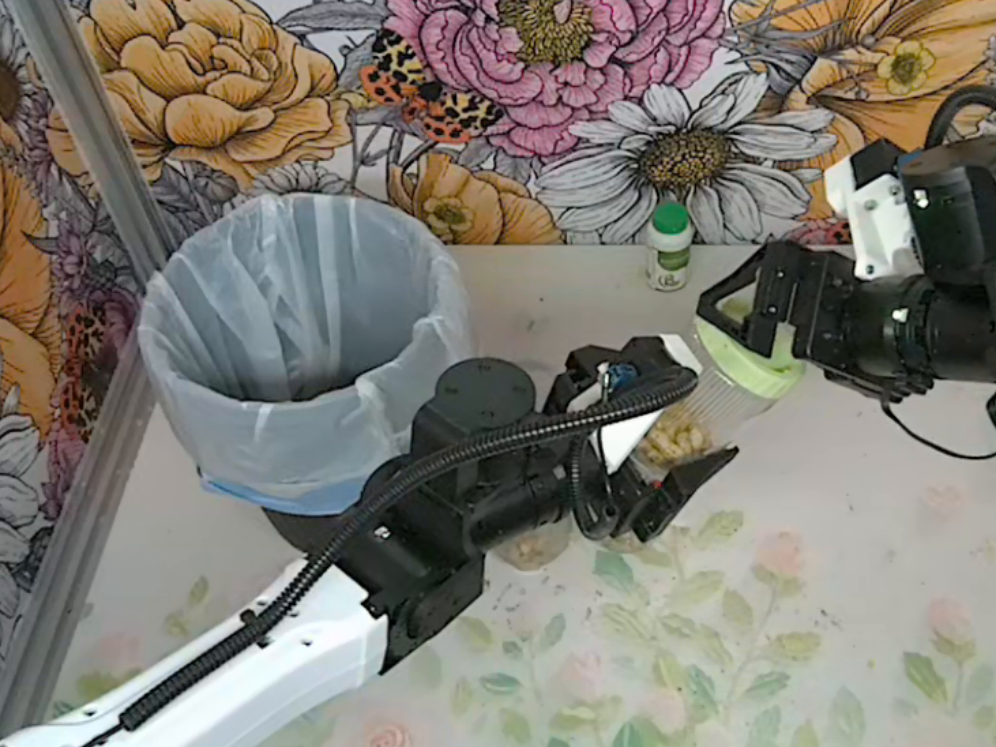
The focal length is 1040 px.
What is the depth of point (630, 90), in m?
1.098
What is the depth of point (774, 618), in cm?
94.8
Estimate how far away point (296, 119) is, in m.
1.131
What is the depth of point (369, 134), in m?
1.141
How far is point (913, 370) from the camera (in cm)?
56.7
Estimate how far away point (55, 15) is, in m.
1.003
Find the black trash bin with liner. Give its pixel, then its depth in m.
(274, 318), 0.933 m
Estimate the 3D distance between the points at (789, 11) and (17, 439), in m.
0.857
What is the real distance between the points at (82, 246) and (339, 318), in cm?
34.7
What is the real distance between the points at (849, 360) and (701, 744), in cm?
43.3
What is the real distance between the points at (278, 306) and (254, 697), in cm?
51.9
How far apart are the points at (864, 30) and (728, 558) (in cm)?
54.8
